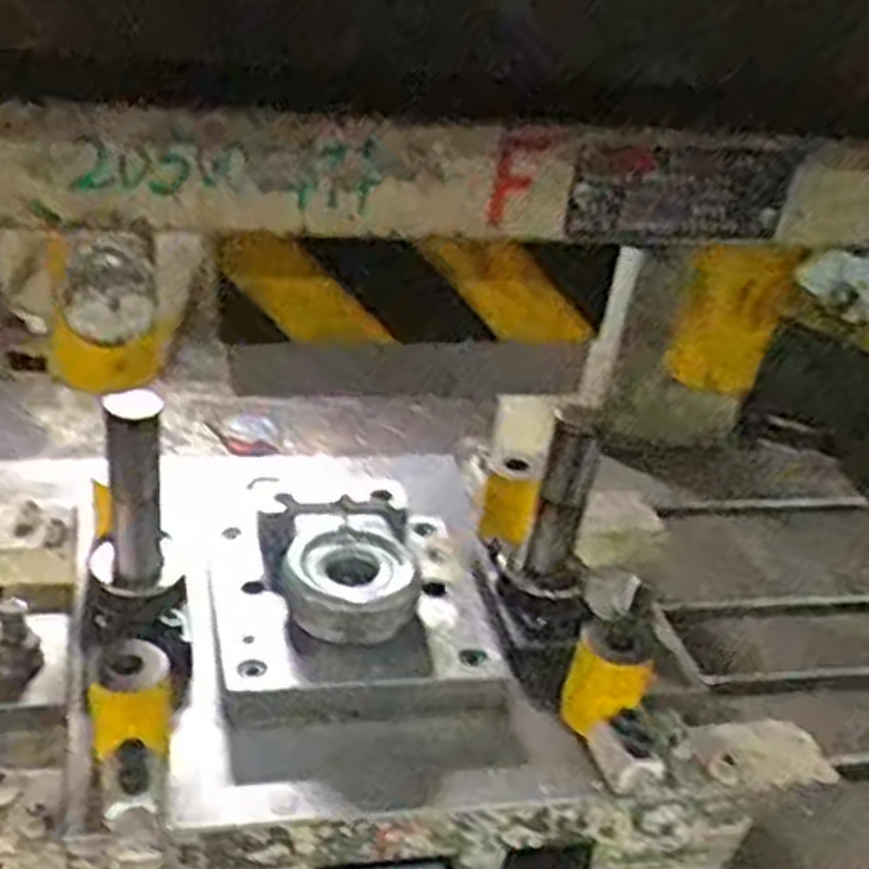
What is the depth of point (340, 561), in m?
0.781
